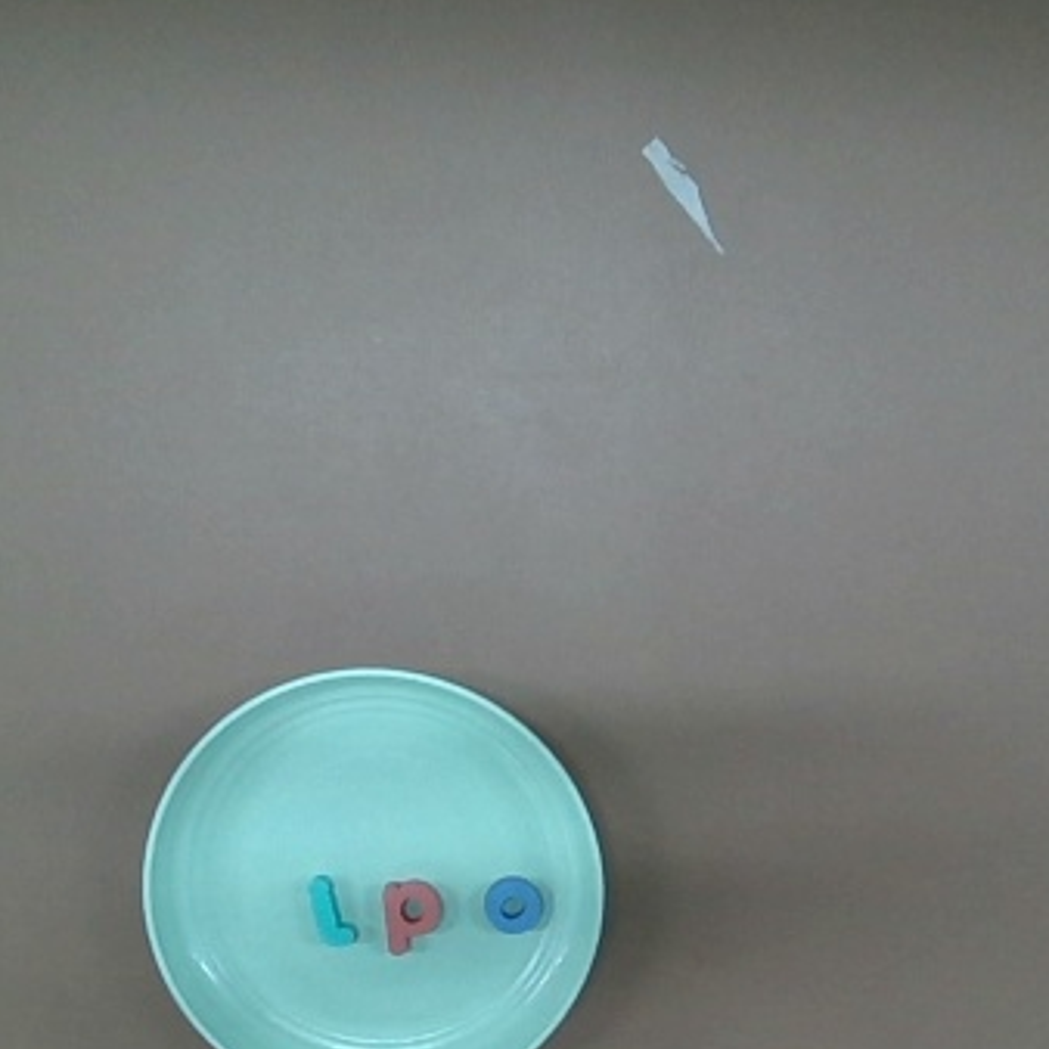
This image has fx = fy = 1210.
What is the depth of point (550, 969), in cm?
53.4
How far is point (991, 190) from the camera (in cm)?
50.5
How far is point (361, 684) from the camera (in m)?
0.512
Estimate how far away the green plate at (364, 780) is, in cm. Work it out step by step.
Real size ≈ 19.7 cm
Opposite edges: (144, 890), (603, 890)
Apparent size = 603 − 144 = 459 px
Distance from the camera = focal length × real size / apparent size = 1210 × 19.7 / 459 = 51.9 cm
